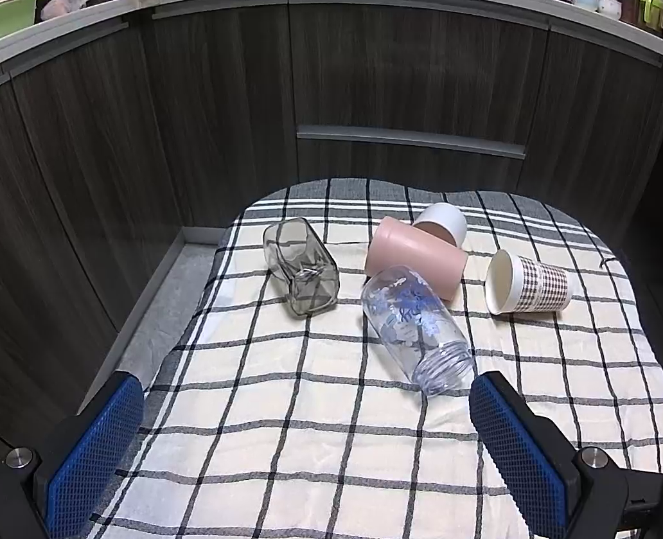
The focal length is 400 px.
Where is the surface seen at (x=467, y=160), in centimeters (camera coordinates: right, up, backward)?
(35.0, 27.5, -94.0)

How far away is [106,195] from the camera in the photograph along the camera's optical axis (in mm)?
786

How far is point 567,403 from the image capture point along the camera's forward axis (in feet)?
1.120

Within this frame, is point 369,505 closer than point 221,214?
Yes

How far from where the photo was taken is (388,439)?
32.5 centimetres

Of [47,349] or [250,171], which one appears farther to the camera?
[250,171]

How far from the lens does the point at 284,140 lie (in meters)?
0.974

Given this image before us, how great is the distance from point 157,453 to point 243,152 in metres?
0.864

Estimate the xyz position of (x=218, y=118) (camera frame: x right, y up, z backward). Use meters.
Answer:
(-0.291, 0.394, -0.945)

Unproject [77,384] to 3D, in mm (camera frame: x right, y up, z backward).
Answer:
(-557, -259, -713)

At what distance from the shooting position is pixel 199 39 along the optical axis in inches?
31.21

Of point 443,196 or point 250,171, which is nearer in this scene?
point 443,196

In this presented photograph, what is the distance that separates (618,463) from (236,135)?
1036 mm

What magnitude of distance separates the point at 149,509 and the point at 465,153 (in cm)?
96.5

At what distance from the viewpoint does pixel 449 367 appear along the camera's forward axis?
32.1 centimetres

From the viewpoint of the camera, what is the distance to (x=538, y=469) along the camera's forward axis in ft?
0.230

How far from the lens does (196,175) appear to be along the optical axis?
1074 mm

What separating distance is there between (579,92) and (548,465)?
1015 millimetres

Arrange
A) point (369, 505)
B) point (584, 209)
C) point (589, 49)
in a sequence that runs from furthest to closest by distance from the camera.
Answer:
point (584, 209)
point (589, 49)
point (369, 505)

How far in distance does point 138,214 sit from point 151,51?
17.09 inches

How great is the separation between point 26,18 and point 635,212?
5.822ft

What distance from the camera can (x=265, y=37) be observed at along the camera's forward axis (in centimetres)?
78.7

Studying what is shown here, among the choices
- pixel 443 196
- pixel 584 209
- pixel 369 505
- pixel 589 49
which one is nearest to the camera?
pixel 369 505
